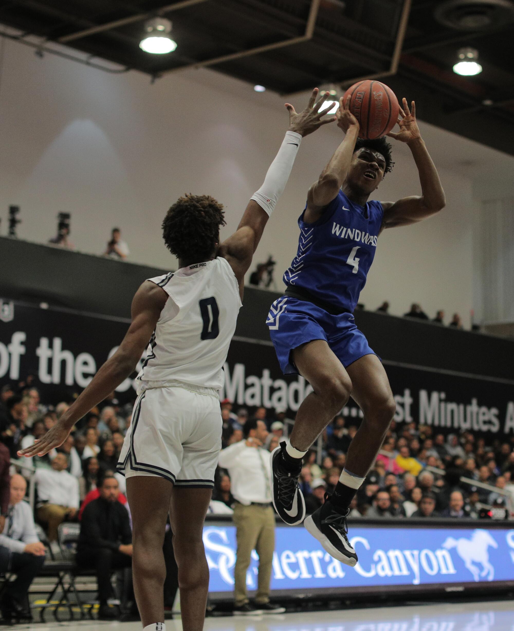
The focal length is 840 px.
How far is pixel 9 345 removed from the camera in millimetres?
12984

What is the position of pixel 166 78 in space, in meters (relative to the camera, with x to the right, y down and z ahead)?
(-2.06, -5.40, 19.11)

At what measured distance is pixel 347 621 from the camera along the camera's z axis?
875 centimetres

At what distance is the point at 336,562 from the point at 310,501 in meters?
0.88

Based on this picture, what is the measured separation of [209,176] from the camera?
19.6 meters

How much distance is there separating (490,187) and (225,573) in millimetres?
19380

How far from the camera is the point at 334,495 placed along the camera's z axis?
176 inches

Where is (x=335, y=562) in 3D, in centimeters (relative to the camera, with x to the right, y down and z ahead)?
(95, 297, 1005)

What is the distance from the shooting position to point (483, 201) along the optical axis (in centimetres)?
2656

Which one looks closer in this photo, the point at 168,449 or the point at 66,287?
the point at 168,449

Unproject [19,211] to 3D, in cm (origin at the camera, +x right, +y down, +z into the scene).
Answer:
(-470, -206, 1658)

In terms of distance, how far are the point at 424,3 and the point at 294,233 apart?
6629 millimetres

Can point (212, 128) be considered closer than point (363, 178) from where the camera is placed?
No

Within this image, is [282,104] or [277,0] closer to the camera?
[277,0]

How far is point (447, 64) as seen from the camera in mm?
19125

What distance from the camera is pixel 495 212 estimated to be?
26.3 metres

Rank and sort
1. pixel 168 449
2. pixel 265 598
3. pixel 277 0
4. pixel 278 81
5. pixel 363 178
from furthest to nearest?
1. pixel 278 81
2. pixel 277 0
3. pixel 265 598
4. pixel 363 178
5. pixel 168 449

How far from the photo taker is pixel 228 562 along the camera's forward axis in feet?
30.1

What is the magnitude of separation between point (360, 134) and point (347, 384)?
1378 millimetres

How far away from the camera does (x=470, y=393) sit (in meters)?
19.9

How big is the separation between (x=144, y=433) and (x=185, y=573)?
701mm

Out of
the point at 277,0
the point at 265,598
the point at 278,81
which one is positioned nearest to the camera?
the point at 265,598

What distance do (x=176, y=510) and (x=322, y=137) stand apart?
60.4 feet
